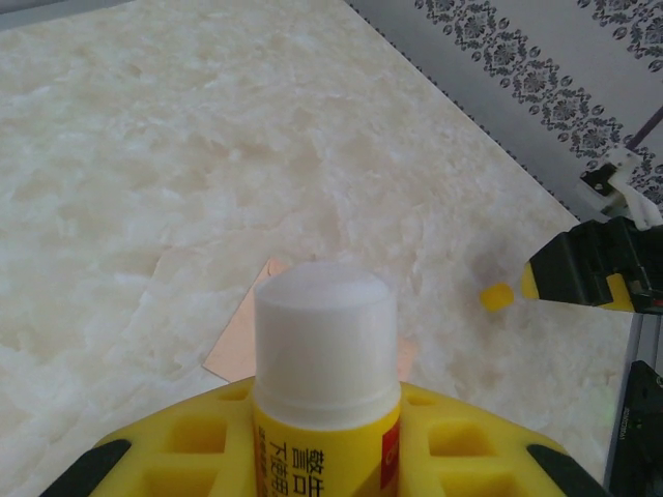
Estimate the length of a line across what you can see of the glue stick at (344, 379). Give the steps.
Real size ≈ 2.2 cm
Endpoints: (256, 379), (397, 379)
Apparent size = 397 - 256 = 141 px
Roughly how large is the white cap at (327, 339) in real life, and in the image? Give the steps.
Real size ≈ 2.6 cm
Endpoints: (327, 262), (327, 430)
Apparent size = 430 - 262 = 168 px
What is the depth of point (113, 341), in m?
0.29
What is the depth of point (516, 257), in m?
0.50
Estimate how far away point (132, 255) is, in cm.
31.9
